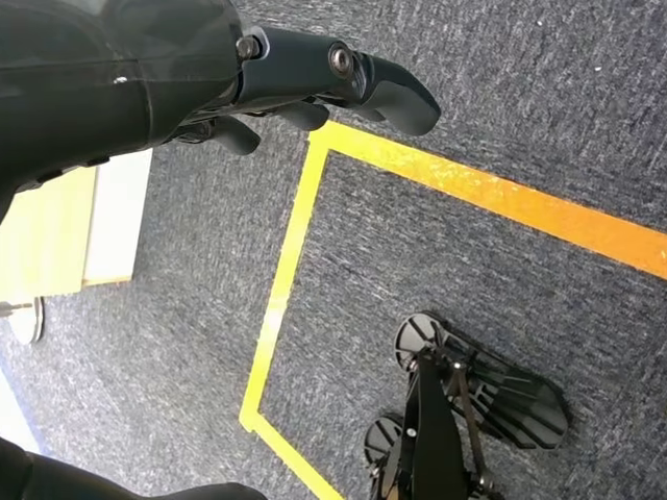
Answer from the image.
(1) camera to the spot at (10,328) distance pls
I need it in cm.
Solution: 150.4 cm.
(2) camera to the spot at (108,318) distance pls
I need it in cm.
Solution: 108.0 cm.
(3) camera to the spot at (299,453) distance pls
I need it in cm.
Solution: 73.8 cm.
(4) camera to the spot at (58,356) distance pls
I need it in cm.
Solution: 127.1 cm.
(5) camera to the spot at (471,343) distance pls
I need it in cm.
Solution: 55.6 cm.
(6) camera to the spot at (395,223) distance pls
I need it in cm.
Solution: 60.5 cm.
